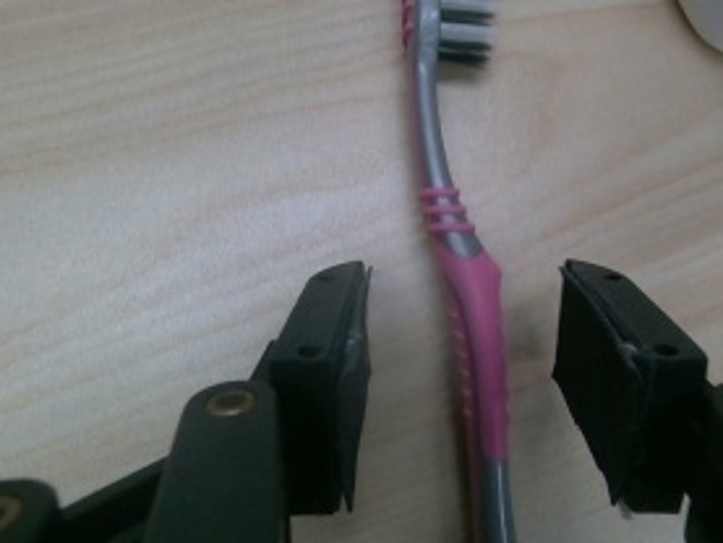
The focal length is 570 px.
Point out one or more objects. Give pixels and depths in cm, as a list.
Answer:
- toothbrush (476, 338): 10.2 cm

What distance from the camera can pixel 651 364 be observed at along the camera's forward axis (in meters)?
0.066

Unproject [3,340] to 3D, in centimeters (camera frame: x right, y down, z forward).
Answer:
(-6.5, 1.3, 11.0)

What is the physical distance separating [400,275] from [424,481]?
0.134 feet

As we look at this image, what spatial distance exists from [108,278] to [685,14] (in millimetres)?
136

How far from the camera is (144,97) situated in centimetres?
11.5

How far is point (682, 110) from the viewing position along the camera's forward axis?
4.74 inches

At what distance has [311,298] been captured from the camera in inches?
3.31

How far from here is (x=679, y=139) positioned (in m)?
0.120

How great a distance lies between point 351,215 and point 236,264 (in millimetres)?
24

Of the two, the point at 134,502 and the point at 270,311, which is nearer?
the point at 134,502

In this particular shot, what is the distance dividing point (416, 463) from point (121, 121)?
0.290ft

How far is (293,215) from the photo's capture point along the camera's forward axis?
0.114 m

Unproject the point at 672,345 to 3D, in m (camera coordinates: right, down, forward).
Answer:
(0.039, 0.009, 0.068)

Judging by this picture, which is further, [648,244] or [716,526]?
[648,244]

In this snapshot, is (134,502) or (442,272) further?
(442,272)

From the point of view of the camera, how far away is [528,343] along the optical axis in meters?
0.114

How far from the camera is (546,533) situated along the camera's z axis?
11.1cm
